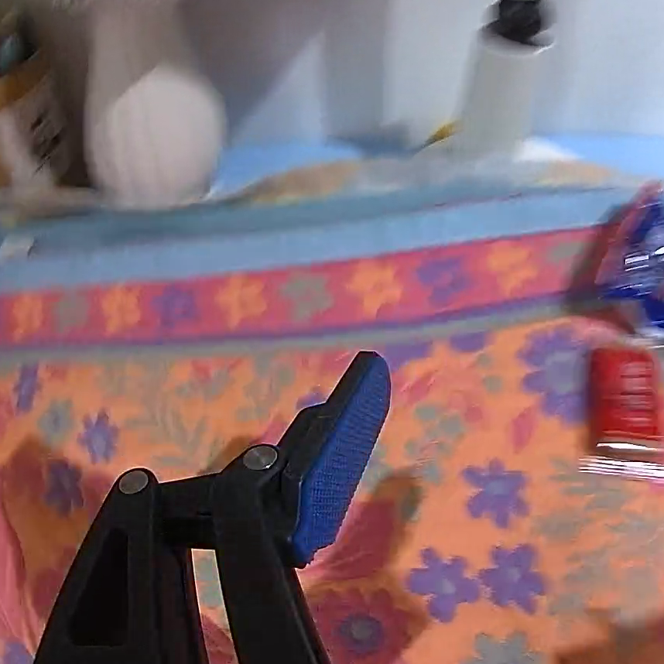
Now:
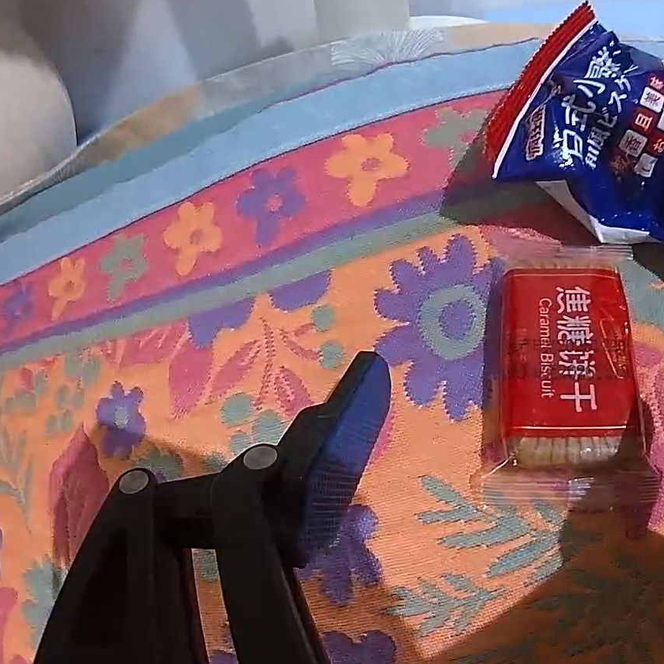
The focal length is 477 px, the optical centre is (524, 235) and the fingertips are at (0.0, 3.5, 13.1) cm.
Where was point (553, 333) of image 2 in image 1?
[625, 385]
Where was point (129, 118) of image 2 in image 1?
[295, 169]
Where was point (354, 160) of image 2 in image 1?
[504, 261]
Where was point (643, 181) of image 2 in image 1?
out of view
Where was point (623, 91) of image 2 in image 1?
out of view
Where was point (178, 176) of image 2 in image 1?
[360, 237]
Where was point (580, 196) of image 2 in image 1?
[643, 309]
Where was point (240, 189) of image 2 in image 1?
[417, 262]
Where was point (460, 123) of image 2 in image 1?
[574, 247]
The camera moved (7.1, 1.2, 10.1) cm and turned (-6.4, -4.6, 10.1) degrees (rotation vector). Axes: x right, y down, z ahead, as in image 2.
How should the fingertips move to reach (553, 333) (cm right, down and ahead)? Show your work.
In image 1: (625, 385)
Lens distortion: small
Without the rotation = (625, 385) rotated by (6.4, 4.6, -10.1) degrees = (683, 308)
Shift in x = 683 - 553 = 130 px
Pixels from centre = 683 - 524 = 159 px
Depth = (focal length * move right - pixels from centre * move ahead) / shift = (477 * 7.1 - 159 * 10.1) / 130 = (3386.7 - 1605.9) / 130 = 1780.8 / 130 = 13.7 cm
Right of the camera = (x - centre x) * depth / focal length = (553 - 524) * 13.7 / 477 = 0.8 cm
Down from the camera = (y - centre y) * depth / focal length = (333 - 235) * 13.7 / 477 = 2.8 cm
Offset = (right, down, depth) - fingertips = (0.8, 2.8, 13.7) - (0.0, 3.5, 13.1) = (0.8, -0.7, 0.6) cm
Would closing now pinch that exact spot? maybe
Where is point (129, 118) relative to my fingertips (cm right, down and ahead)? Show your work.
In image 1: (295, 169)
Lens distortion: too large to triangulate
Depth ~ 17.3 cm
Right of the camera ~ -19.9 cm
Down from the camera ~ -5.9 cm
Offset = (right, down, depth) - fingertips = (-19.9, -5.9, 17.3) - (0.0, 3.5, 13.1) = (-19.9, -9.4, 4.2) cm
Would closing now pinch that exact spot? no
